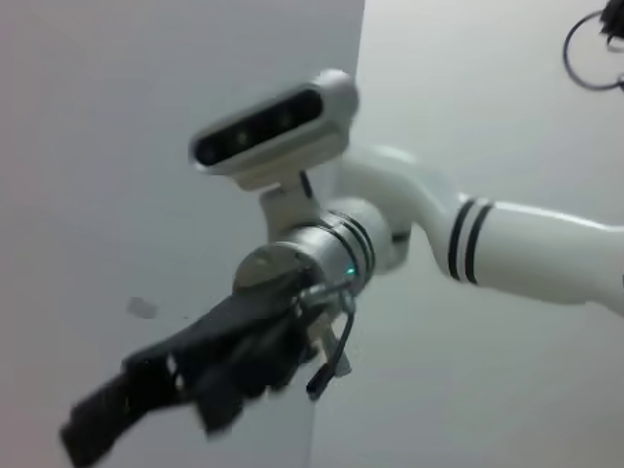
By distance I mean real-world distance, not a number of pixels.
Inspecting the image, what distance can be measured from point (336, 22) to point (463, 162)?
65.90 inches

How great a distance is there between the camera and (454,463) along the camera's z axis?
2.62 metres

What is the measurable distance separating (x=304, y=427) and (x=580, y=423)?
202.4cm

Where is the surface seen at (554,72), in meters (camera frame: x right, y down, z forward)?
(0.719, -0.481, 2.581)

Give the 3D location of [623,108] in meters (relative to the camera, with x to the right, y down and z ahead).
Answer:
(0.919, -0.372, 2.580)

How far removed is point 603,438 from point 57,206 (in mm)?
2271

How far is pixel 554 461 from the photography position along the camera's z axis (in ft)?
8.76

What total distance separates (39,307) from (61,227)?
88mm

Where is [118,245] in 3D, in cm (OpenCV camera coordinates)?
(-20.7, 1.2, 89.0)

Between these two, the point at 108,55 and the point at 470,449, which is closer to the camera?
the point at 108,55

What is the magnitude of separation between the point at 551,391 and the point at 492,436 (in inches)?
9.31

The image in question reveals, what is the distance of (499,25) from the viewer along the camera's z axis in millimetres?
2592

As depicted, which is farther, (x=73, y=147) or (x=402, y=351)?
(x=402, y=351)

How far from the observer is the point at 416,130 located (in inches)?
101.02

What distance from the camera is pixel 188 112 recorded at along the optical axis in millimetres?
911

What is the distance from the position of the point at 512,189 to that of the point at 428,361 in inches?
22.87

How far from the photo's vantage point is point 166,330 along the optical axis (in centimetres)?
88.6

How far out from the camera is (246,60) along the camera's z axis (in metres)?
0.92

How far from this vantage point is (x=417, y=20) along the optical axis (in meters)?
2.60

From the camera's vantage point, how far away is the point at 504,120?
8.419ft
